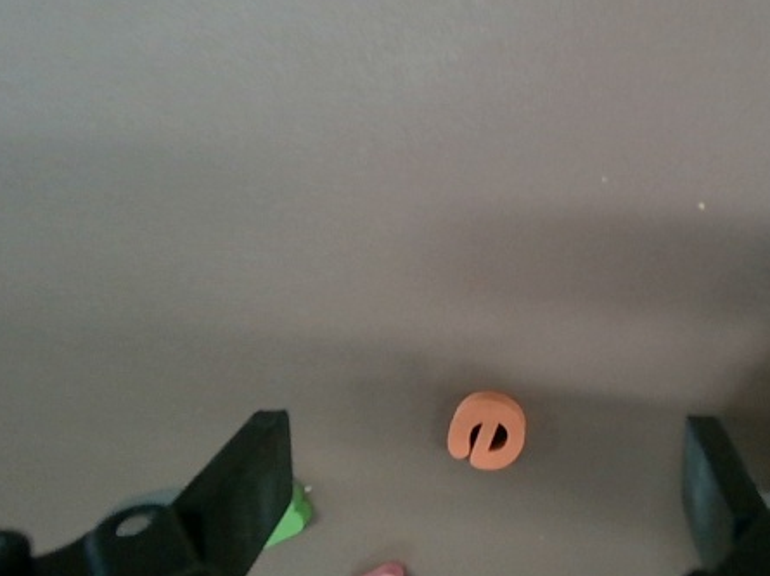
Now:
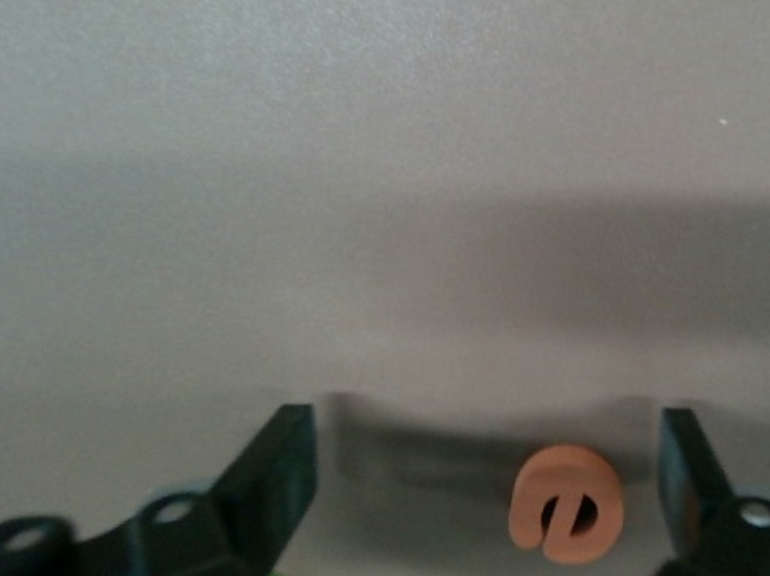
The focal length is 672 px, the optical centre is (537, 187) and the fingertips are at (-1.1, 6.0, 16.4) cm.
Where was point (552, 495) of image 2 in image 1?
[478, 423]
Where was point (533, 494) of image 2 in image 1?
[465, 422]
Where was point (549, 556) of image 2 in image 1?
[473, 463]
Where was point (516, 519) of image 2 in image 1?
[452, 439]
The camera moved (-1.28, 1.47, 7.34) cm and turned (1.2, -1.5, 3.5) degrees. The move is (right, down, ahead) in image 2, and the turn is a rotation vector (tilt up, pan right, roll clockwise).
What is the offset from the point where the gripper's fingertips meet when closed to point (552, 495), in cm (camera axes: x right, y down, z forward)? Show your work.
Match in image 1: (478, 423)
Lens distortion: small
Corrected for the turn = (478, 423) rotated by (-1.2, 1.5, -3.5) degrees = (510, 441)
Disparity in y = 441 - 495 = -54 px
Pixels from centre = 441 - 187 = 254 px
Depth = (focal length * move down - pixels from centre * move ahead) / disparity = (672 * 1.47 - 254 * 7.34) / (-54) = (987.84 - 1864.36) / (-54) = -876.52 / (-54) = 16.2 cm
Right of the camera = (x - centre x) * depth / focal length = (552 - 537) * 16.2 / 672 = 0.4 cm
Down from the camera = (y - centre y) * depth / focal length = (495 - 187) * 16.2 / 672 = 7.4 cm
From the fingertips = (right, down, depth) - fingertips = (0.4, 7.4, 16.2) - (-1.1, 6.0, 16.4) = (1.5, 1.4, -0.2) cm
Is that point where the fingertips would close? maybe
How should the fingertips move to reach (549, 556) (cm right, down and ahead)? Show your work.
Match in image 1: (473, 463)
Lens distortion: small
Corrected for the turn = (473, 463) rotated by (-1.2, 1.5, -3.5) degrees = (508, 482)
Disparity in y = 482 - 556 = -74 px
Pixels from centre = 482 - 187 = 295 px
Depth = (focal length * move down - pixels from centre * move ahead) / disparity = (672 * 1.47 - 295 * 7.34) / (-74) = (987.84 - 2165.3) / (-74) = -1177.46 / (-74) = 15.9 cm
Right of the camera = (x - centre x) * depth / focal length = (549 - 537) * 15.9 / 672 = 0.3 cm
Down from the camera = (y - centre y) * depth / focal length = (556 - 187) * 15.9 / 672 = 8.7 cm
From the fingertips = (right, down, depth) - fingertips = (0.3, 8.7, 15.9) - (-1.1, 6.0, 16.4) = (1.4, 2.7, -0.5) cm
Is that point where the fingertips would close? no
